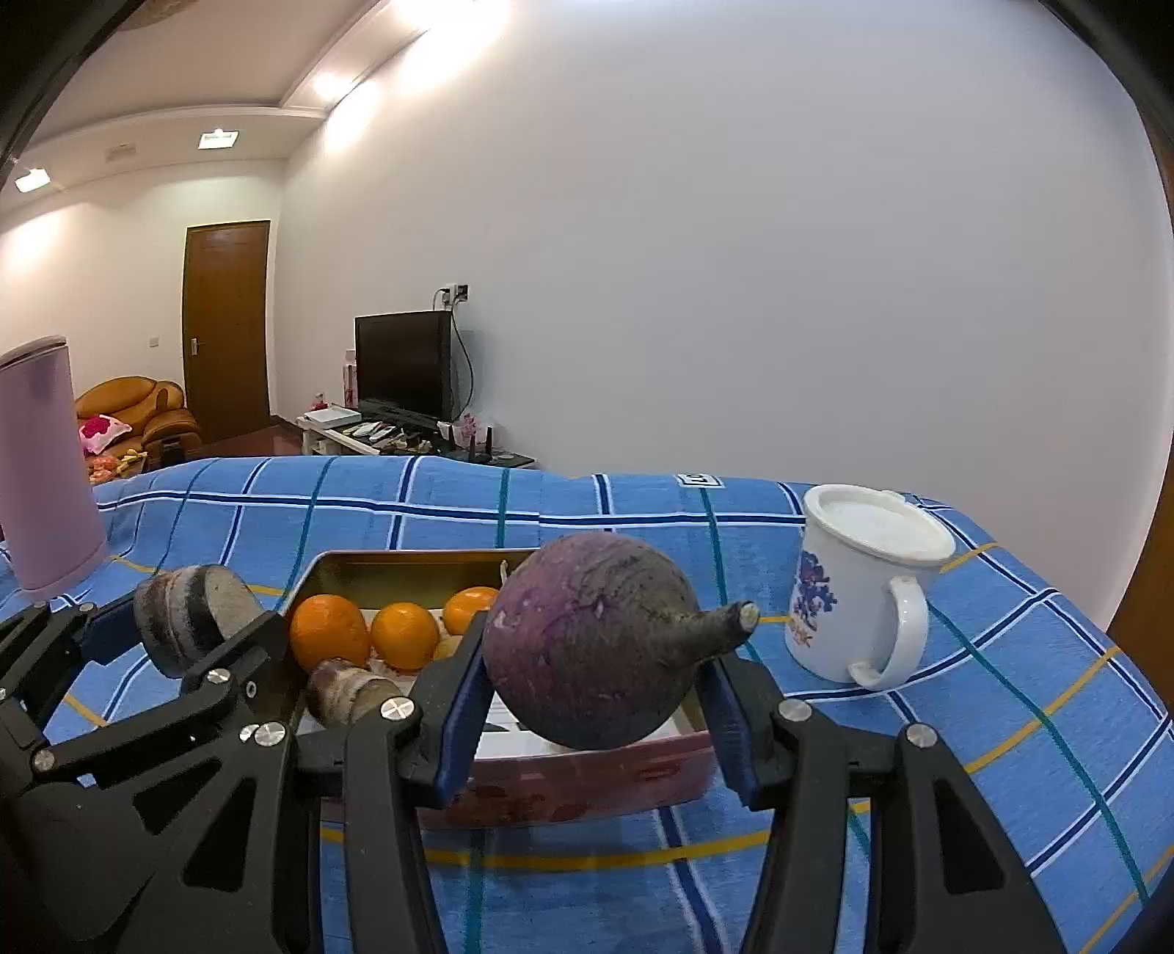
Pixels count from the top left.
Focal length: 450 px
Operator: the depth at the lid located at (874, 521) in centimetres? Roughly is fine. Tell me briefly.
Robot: From the viewpoint of this photo, the lid located at (874, 521) is 23 centimeters away.
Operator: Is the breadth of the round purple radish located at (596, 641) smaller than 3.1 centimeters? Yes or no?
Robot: No.
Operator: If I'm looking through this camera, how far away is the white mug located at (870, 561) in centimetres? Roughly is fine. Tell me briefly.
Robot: In this image, the depth of the white mug located at (870, 561) is roughly 19 centimeters.
